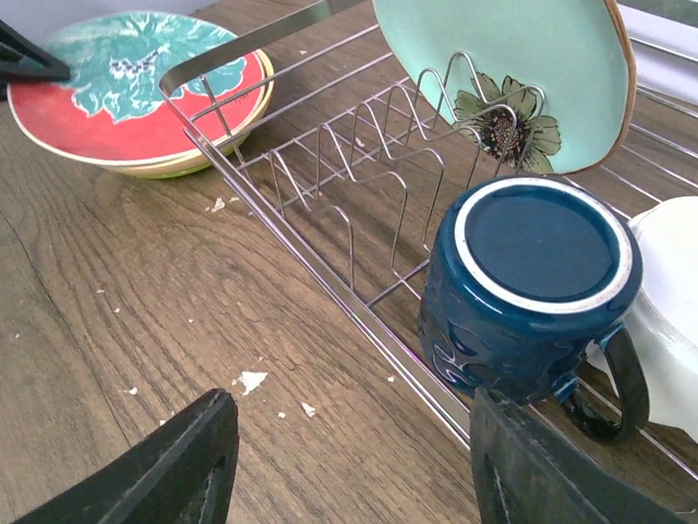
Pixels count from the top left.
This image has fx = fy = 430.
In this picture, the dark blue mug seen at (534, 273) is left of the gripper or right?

right

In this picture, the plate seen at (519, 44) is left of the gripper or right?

right

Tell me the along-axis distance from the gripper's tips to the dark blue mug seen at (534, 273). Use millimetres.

78 mm

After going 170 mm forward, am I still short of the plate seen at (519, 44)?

yes

